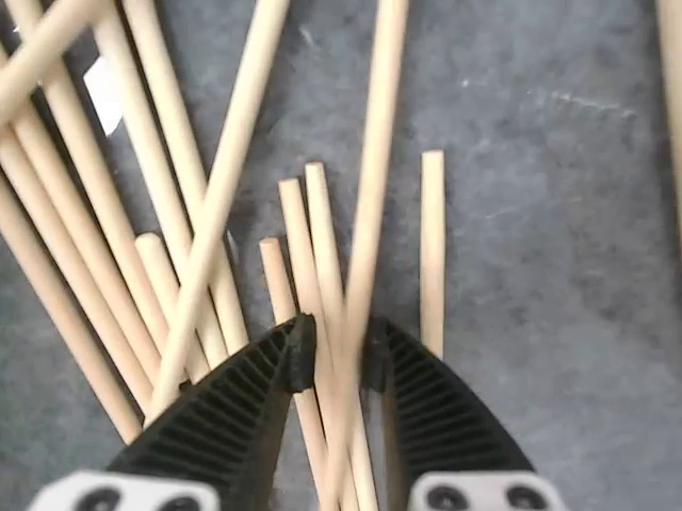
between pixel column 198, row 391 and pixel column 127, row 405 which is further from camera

pixel column 127, row 405

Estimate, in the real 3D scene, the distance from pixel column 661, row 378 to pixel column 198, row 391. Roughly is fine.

12 centimeters

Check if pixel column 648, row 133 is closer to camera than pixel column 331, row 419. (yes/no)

yes

